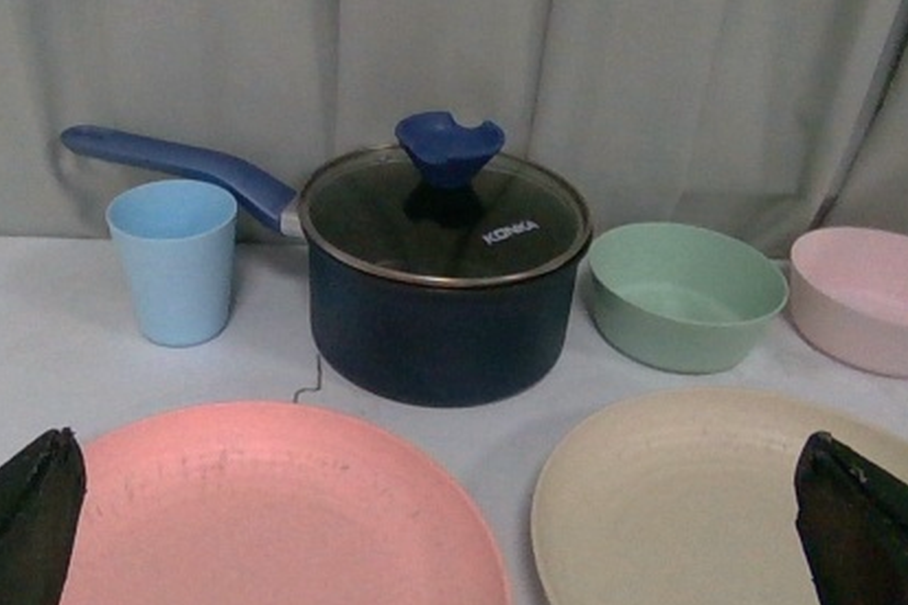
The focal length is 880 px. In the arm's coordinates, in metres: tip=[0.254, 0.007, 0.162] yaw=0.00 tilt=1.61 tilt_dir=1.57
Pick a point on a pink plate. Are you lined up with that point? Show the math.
Pink plate: at (286, 590)
Going straight down, the gripper lands: below the picture
Error right in the picture ≈ -0.025 m
Error up in the picture ≈ 0.194 m
Picture right, in the arm's axes = (cos(yaw), sin(yaw)) = (cos(0.00), sin(0.00)) = (1.000, 0.000)
Picture up, in the arm's axes = (-sin(yaw), cos(yaw)) = (0.000, 1.000)
Move = error right × picture right + error up × picture up = -0.025 × (1.000, 0.000) + 0.194 × (0.000, 1.000) = (-0.025, 0.194) m
Goal = tip + move = (0.254, 0.007) + (-0.025, 0.194) = (0.229, 0.201) m
Distance to move = √((-0.025)² + 0.194²) = 0.196 m
Lined up (within 0.02 m)? 0.196 ≥ 0.02, so no
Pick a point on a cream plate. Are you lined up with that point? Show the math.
Cream plate: at (672, 560)
Going straight down, the gripper lands: below the picture
Error right in the picture ≈ 0.152 m
Error up in the picture ≈ 0.209 m
Picture right, in the arm's axes = (cos(yaw), sin(yaw)) = (cos(0.00), sin(0.00)) = (1.000, 0.000)
Picture up, in the arm's axes = (-sin(yaw), cos(yaw)) = (0.000, 1.000)
Move = error right × picture right + error up × picture up = 0.152 × (1.000, 0.000) + 0.209 × (0.000, 1.000) = (0.152, 0.209) m
Goal = tip + move = (0.254, 0.007) + (0.152, 0.209) = (0.406, 0.216) m
Distance to move = √(0.152² + 0.209²) = 0.258 m
Lined up (within 0.02 m)? 0.258 ≥ 0.02, so no
